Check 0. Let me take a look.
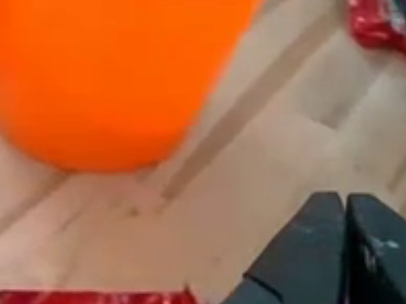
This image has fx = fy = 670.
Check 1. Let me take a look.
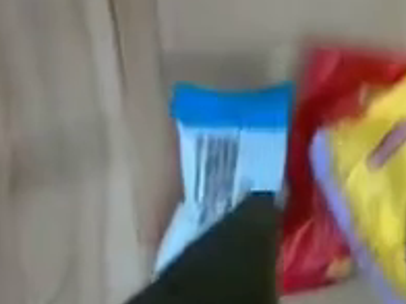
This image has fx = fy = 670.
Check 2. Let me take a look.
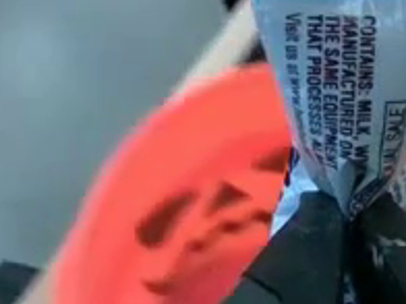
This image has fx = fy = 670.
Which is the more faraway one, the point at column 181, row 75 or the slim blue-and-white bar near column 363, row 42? the point at column 181, row 75
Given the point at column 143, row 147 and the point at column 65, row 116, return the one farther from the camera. the point at column 65, row 116
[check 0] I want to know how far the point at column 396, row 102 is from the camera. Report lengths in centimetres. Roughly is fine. 43 cm
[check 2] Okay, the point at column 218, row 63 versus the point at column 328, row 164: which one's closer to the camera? the point at column 328, row 164
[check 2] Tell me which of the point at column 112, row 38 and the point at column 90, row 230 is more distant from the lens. the point at column 112, row 38
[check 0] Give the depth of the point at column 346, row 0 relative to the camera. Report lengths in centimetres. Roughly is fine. 51 cm
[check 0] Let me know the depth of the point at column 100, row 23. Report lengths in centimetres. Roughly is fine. 25 cm
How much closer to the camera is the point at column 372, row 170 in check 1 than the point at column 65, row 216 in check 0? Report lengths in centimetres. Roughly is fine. 11 cm
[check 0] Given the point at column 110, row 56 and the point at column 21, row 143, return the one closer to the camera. the point at column 110, row 56
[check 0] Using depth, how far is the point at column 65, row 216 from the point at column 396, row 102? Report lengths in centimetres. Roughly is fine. 23 cm
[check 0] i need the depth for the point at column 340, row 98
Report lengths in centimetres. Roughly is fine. 42 cm
